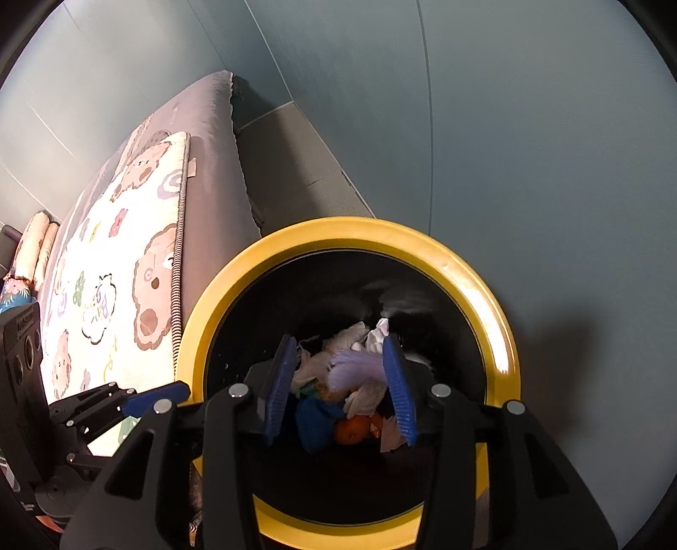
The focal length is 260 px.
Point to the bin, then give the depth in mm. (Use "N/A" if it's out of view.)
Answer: <487, 305>, 157 millimeters
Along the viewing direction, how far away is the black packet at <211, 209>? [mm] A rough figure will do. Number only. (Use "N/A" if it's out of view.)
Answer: N/A
